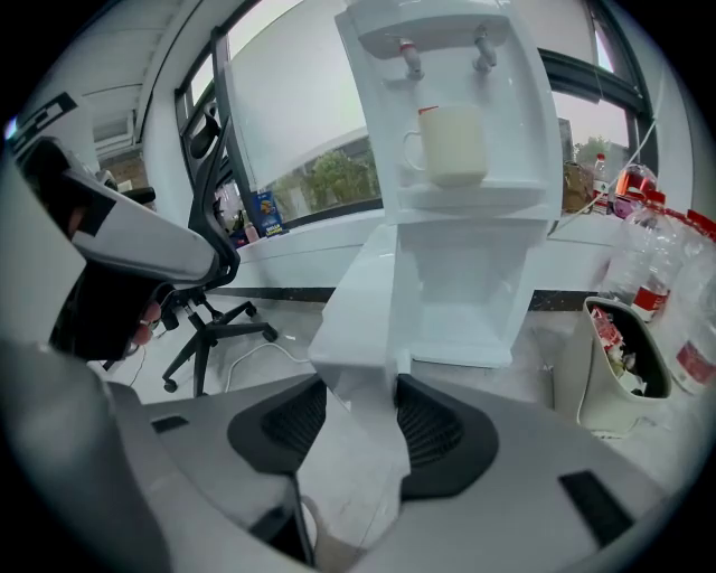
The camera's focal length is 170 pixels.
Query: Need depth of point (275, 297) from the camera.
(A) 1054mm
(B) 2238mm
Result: (A)
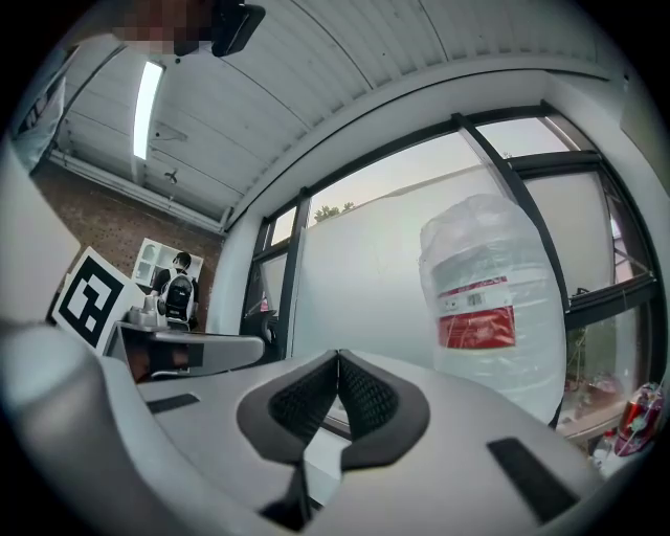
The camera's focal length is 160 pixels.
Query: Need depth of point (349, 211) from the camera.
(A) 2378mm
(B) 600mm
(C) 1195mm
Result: (C)
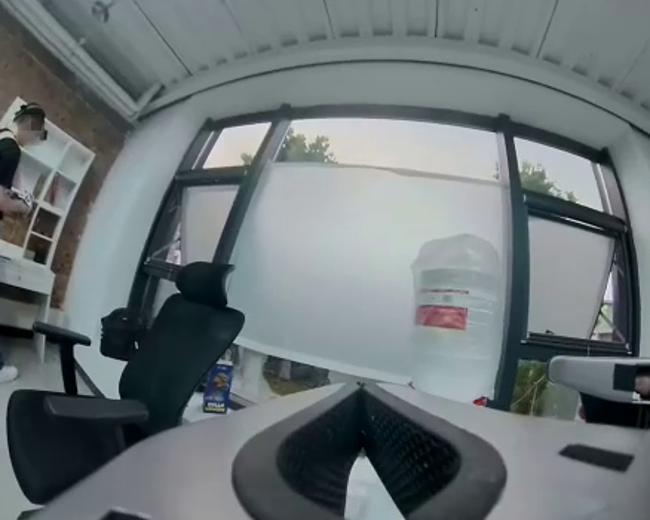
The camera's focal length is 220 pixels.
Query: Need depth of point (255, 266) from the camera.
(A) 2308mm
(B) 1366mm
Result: (B)
